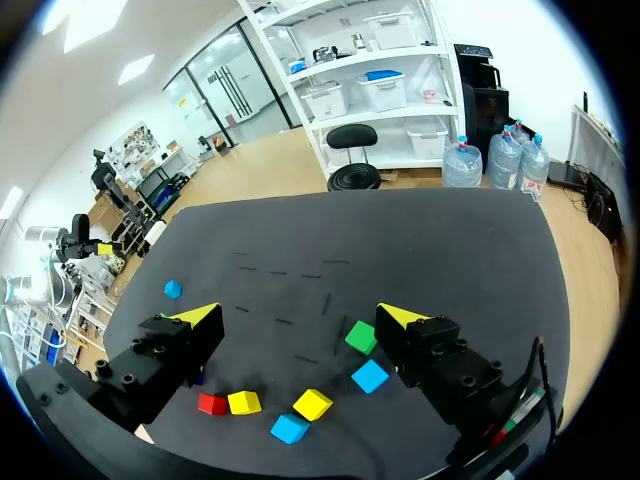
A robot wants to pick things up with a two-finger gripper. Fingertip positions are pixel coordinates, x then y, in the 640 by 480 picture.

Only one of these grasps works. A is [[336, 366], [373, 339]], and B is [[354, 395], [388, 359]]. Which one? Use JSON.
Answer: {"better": "B", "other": "misses"}

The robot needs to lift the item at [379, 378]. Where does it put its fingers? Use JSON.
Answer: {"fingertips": [[354, 391], [388, 362]]}

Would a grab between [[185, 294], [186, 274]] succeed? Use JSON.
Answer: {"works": false, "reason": "misses"}

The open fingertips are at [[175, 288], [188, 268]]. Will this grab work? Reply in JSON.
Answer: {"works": false, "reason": "finger_hits_object"}

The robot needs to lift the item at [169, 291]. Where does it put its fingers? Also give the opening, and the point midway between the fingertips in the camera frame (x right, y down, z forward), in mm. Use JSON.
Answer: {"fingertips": [[169, 301], [181, 281]], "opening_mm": 63, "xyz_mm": [-322, 145, 436]}

